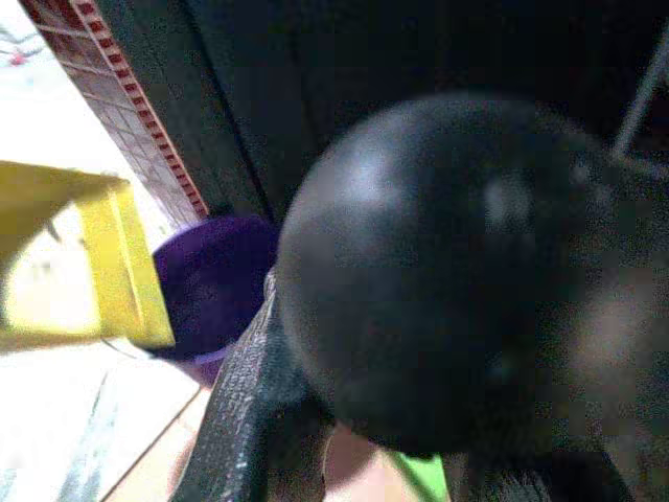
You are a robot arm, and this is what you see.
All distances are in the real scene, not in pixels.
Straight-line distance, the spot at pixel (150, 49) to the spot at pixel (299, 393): 24.2 inches.
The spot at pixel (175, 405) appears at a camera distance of 35.8 inches.
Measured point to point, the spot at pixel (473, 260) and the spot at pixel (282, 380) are 1.3 inches apart.
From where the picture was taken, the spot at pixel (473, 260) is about 2.5 inches away.
